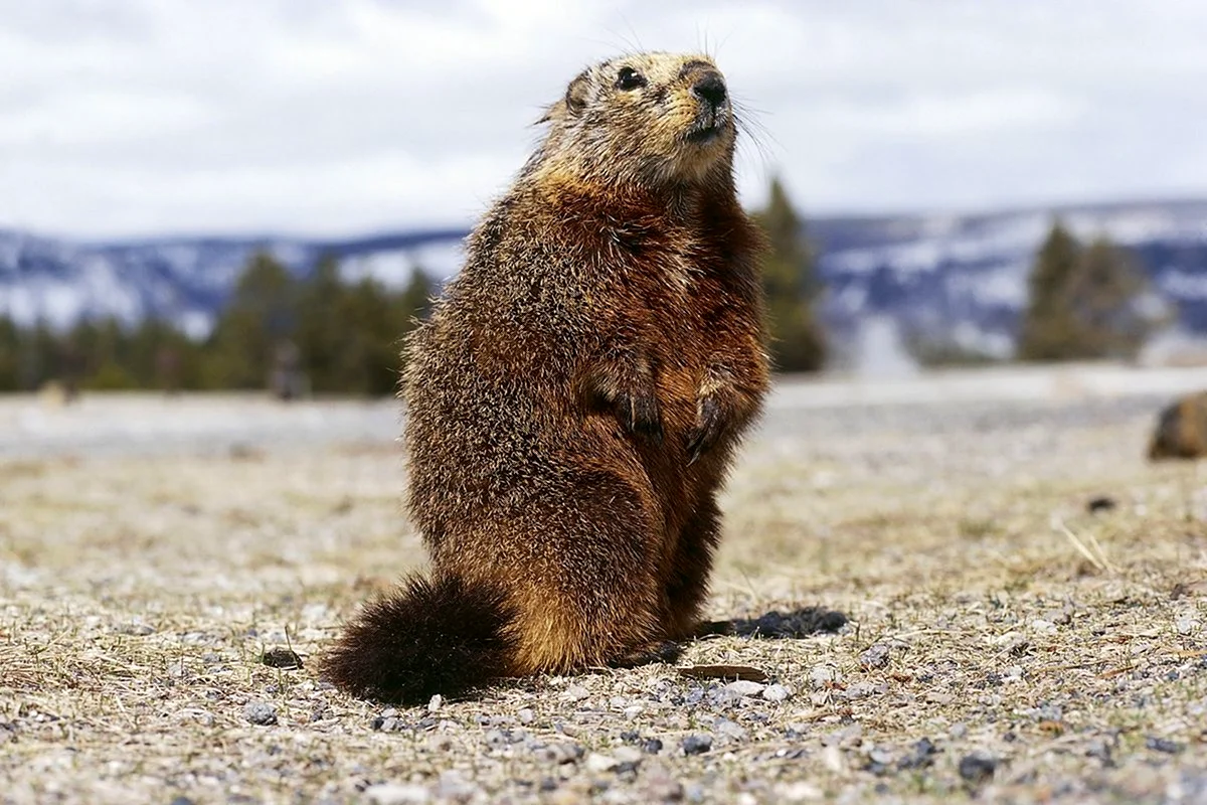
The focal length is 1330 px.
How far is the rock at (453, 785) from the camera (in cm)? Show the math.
Endpoints: (438, 781), (474, 796)
Physical span ≈ 12.8 cm
Span in pixels = √((474 − 438)² + (796 − 781)²) = 39 px
Distance = focal length × physical span ÷ span in pixels = 1330 × 12.8 ÷ 39 = 436.5 cm
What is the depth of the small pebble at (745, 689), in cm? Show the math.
Endpoints: (725, 686), (764, 690)
Physical span ≈ 17.2 cm
Span in pixels = √((764 − 725)² + (690 − 686)²) = 39 px
Distance = focal length × physical span ÷ span in pixels = 1330 × 17.2 ÷ 39 = 586.6 cm
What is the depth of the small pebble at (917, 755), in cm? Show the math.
Endpoints: (927, 737), (900, 769)
Physical span ≈ 13.9 cm
Span in pixels = √((927 − 900)² + (769 − 737)²) = 42 px
Distance = focal length × physical span ÷ span in pixels = 1330 × 13.9 ÷ 42 = 440.2 cm
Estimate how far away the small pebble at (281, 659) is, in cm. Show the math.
Endpoints: (260, 657), (303, 661)
Physical span ≈ 21.3 cm
Span in pixels = √((303 − 260)² + (661 − 657)²) = 43 px
Distance = focal length × physical span ÷ span in pixels = 1330 × 21.3 ÷ 43 = 658.8 cm
